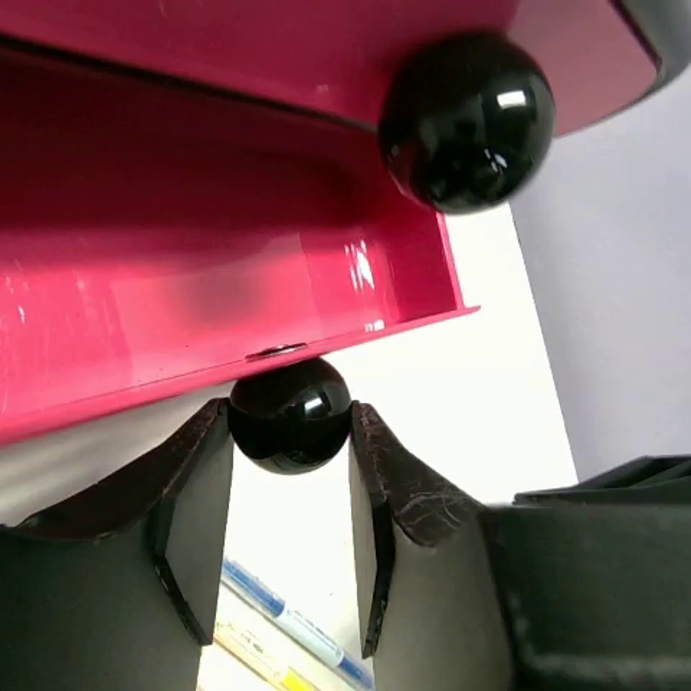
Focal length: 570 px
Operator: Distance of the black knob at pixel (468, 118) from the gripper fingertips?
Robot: 8.3 cm
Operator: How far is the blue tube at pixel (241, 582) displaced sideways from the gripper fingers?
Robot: left 2.4 cm
